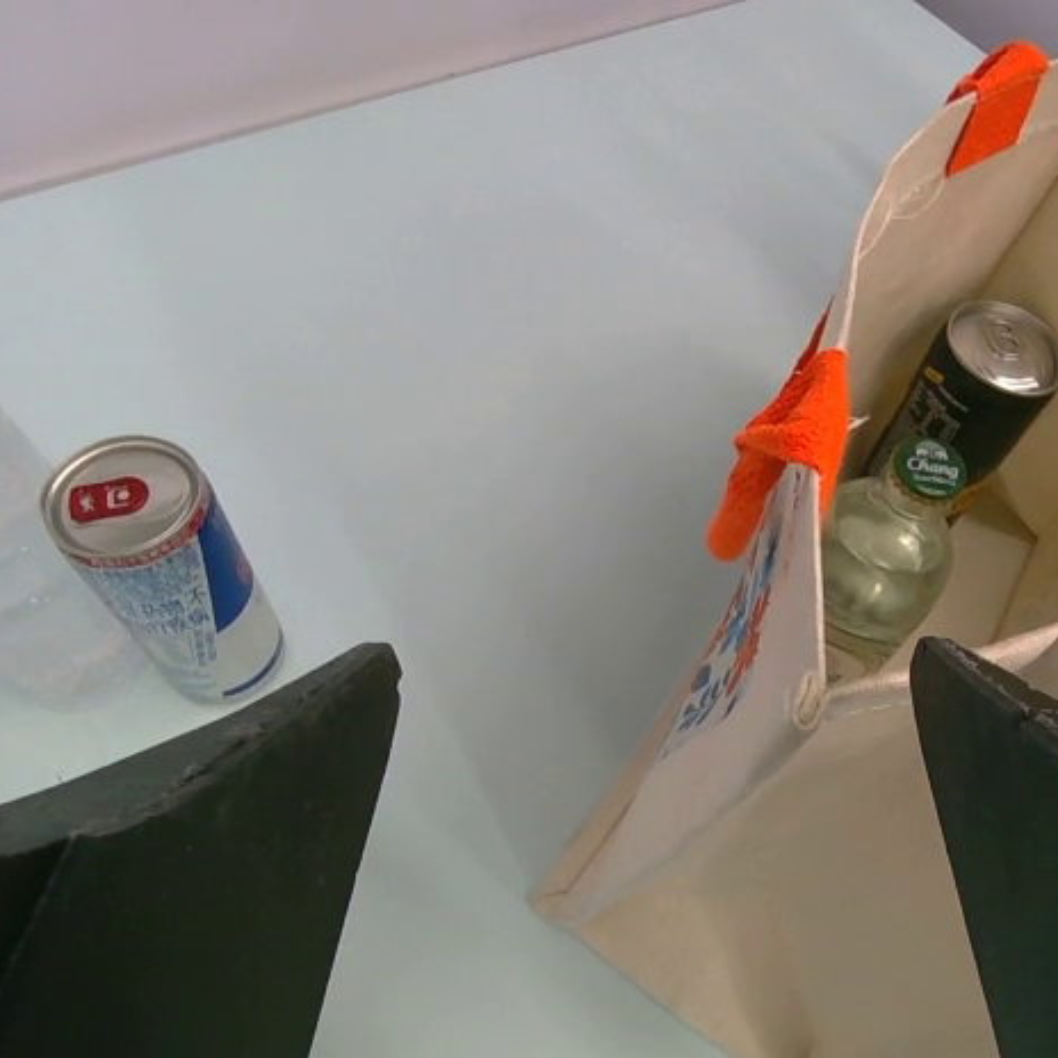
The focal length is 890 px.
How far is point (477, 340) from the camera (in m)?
0.539
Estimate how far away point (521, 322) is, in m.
0.551
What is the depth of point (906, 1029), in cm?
28.8
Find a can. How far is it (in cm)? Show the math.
Position in the image: (131, 507)
Endpoints: (113, 611), (229, 524)
Span in the image = √((229 − 113)² + (611 − 524)²) = 145 px
Actual span ≈ 5.1 cm
Distance = focal length × actual span / span in the image = 890 × 5.1 / 145 = 31.3 cm
